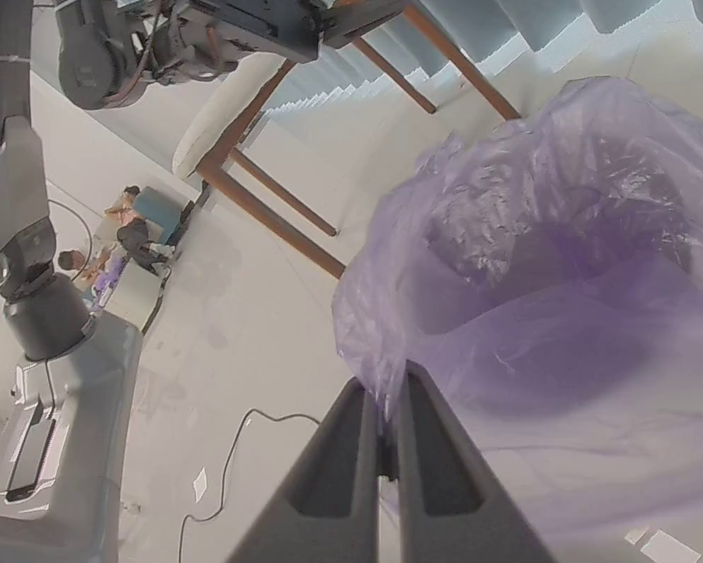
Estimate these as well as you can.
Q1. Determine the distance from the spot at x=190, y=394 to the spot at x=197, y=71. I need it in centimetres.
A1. I get 135.4 centimetres.

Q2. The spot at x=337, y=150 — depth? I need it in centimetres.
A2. 130.7 centimetres or so.

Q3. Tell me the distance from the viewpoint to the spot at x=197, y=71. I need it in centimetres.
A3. About 23.7 centimetres from the camera.

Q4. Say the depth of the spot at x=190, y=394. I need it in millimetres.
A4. It's roughly 1360 millimetres from the lens.

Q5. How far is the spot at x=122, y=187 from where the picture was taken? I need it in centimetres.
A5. Looks like 368.2 centimetres.

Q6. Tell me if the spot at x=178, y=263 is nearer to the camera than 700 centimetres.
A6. yes

